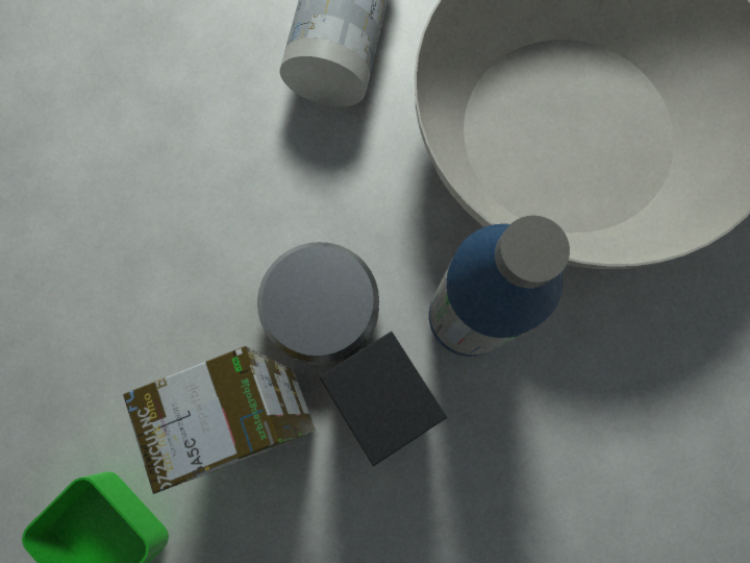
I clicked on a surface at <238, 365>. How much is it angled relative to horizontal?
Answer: Approximately 0°
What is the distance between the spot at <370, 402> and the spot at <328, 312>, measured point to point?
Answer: Approximately 0.109 m
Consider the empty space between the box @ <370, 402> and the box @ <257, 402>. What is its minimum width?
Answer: Approximately 0.023 m
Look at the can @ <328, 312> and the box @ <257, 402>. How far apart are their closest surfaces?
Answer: Approximately 0.007 m
